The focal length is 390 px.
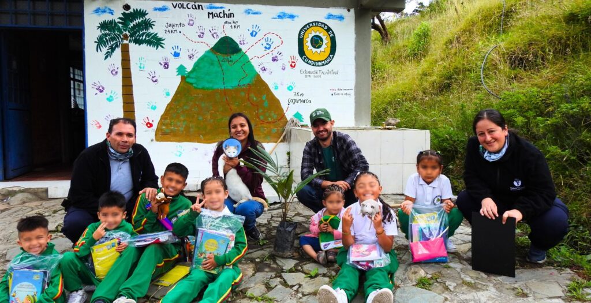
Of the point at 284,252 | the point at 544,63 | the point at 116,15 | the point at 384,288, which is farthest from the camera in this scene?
the point at 544,63

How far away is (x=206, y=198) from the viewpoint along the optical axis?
116 inches

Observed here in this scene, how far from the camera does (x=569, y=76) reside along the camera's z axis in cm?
580

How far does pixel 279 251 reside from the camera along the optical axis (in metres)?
3.44

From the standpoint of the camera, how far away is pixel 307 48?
626cm

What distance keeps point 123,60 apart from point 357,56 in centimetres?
364

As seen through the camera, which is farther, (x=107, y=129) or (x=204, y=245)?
(x=107, y=129)

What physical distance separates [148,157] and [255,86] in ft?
9.79

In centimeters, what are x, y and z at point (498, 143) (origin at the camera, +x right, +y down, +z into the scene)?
(153, -6, 294)

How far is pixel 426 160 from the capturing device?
3.27 metres

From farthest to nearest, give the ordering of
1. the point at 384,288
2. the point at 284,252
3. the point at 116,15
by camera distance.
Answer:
the point at 116,15 > the point at 284,252 > the point at 384,288

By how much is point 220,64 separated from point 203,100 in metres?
0.61

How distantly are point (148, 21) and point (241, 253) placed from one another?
14.8ft

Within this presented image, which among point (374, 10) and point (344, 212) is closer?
point (344, 212)

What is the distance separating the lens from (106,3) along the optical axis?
586 centimetres

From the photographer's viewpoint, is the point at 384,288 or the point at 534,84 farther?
the point at 534,84

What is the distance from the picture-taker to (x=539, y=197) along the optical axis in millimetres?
2908

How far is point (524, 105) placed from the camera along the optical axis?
5.61 meters

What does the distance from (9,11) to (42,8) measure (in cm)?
46

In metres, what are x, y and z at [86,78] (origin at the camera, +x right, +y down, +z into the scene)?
(-3.11, -1.09, 5.84)

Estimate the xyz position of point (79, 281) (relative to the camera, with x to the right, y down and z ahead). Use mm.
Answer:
(-1489, 897, 2709)

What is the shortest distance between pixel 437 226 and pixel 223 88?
4.08 meters

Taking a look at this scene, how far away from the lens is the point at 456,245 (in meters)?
3.60
